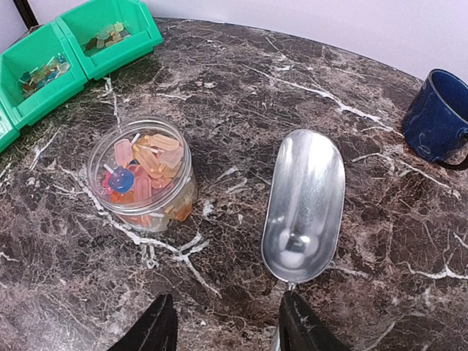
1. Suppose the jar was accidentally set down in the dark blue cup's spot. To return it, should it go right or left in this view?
Left
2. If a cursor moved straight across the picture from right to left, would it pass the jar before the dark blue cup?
No
